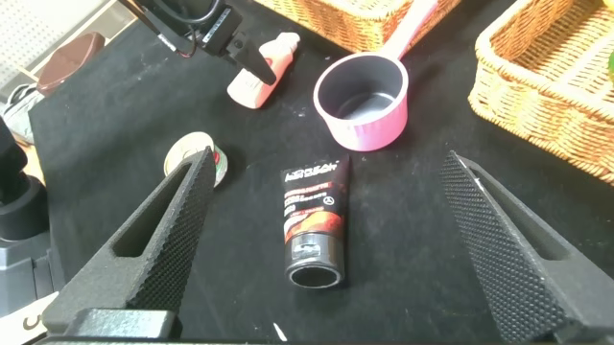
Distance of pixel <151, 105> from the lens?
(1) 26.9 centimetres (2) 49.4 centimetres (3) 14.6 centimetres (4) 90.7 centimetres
(2) 49.4 centimetres
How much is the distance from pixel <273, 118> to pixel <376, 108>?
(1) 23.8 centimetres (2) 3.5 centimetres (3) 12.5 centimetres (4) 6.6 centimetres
(3) 12.5 centimetres
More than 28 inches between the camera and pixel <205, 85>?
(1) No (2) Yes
(1) No
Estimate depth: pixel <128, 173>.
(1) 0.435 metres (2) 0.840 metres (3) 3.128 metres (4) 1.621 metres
(1) 0.435 metres
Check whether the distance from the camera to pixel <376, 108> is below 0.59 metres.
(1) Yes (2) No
(1) Yes
